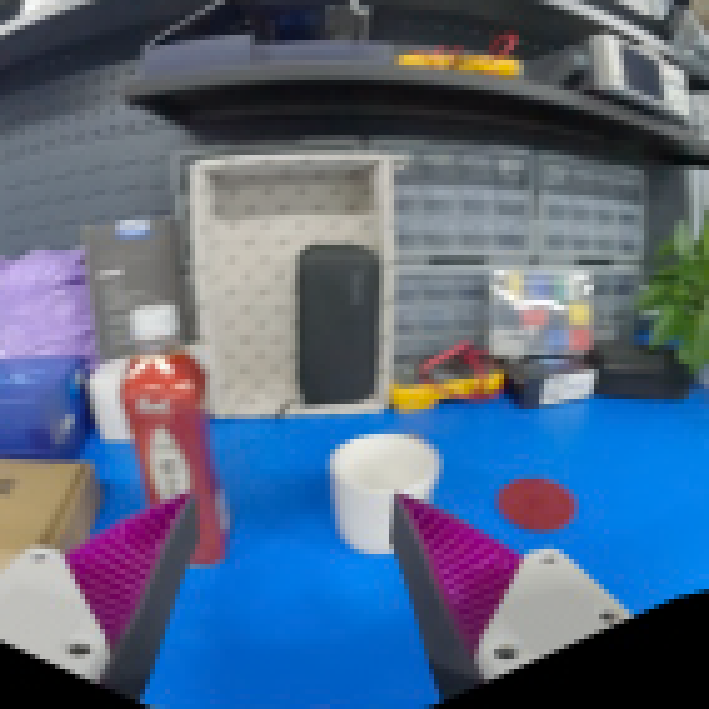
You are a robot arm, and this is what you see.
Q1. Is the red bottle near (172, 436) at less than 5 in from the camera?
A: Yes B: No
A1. B

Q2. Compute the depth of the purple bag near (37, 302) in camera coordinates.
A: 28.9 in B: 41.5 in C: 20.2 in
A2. C

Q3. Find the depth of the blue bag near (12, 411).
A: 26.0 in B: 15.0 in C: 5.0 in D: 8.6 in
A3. B

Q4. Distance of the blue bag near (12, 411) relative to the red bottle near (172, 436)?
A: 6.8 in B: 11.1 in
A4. B

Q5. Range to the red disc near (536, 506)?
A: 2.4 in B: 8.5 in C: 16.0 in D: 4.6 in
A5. C

